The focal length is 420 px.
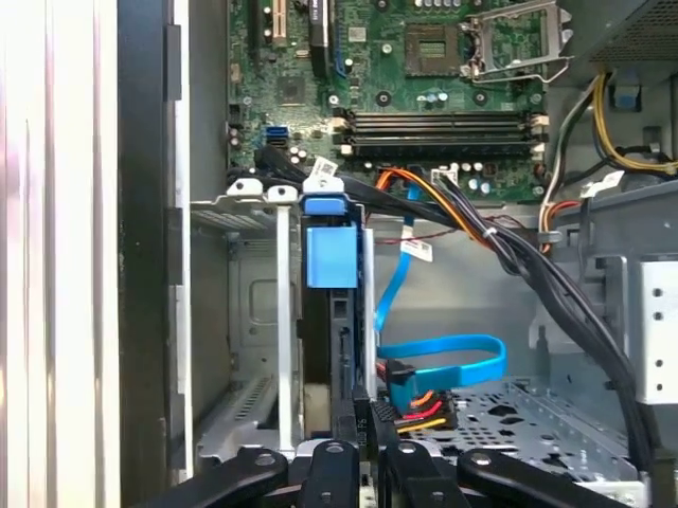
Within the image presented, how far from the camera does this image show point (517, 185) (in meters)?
0.324

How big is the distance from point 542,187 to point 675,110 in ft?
0.426

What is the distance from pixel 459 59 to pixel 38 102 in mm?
343

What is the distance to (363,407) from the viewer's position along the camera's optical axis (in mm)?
160

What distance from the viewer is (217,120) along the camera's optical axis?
28.2cm

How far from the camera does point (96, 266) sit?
1.115ft

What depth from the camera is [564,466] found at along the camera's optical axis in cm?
20.9

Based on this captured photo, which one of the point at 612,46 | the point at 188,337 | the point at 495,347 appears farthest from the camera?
the point at 612,46

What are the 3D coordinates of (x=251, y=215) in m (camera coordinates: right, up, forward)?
(-0.049, 0.026, 0.243)

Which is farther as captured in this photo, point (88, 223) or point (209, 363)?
point (88, 223)

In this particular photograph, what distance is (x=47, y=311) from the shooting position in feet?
1.111

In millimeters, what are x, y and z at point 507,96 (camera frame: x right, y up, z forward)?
(132, 127, 323)

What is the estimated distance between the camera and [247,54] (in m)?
0.323

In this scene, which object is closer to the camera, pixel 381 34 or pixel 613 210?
pixel 613 210

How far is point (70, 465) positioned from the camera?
337 mm

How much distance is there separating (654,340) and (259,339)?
0.834ft

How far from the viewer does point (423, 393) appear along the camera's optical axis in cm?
18.1

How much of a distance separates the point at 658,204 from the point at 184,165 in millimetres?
228

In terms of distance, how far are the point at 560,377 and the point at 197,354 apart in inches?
10.21

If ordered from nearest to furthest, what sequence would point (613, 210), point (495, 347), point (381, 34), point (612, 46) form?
point (495, 347) → point (613, 210) → point (612, 46) → point (381, 34)

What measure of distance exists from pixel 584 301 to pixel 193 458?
21.4 cm

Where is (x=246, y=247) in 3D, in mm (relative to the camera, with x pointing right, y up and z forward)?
(-73, 10, 336)

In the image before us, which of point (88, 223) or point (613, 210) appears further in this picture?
point (88, 223)
